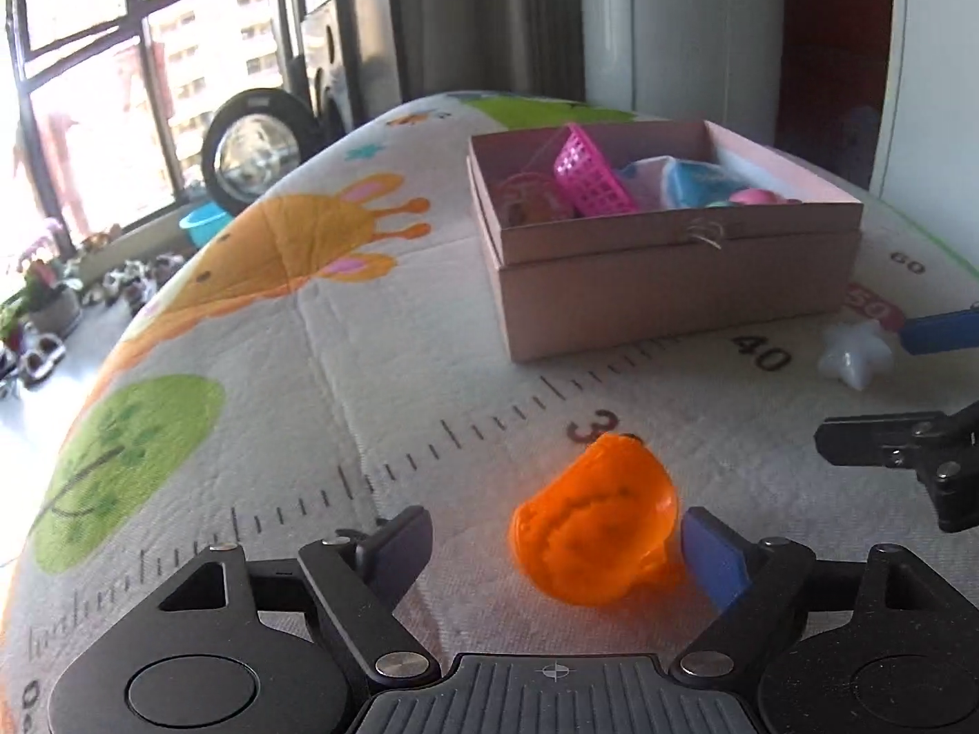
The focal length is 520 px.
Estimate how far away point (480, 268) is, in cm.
32.2
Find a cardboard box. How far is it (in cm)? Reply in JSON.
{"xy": [585, 284], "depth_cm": 22.2}
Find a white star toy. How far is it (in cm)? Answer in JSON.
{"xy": [857, 353], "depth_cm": 20.9}
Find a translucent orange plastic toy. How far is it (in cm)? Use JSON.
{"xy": [592, 536], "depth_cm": 13.4}
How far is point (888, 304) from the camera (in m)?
0.278
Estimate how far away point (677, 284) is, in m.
0.233
